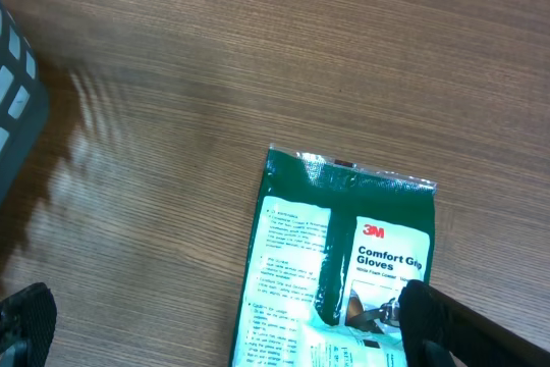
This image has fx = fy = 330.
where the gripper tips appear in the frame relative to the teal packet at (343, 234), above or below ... Below.
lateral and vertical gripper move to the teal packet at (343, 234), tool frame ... Right 87 millimetres, down 70 millimetres.
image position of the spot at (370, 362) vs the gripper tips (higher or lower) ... Lower.
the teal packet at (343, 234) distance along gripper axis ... 134 millimetres.
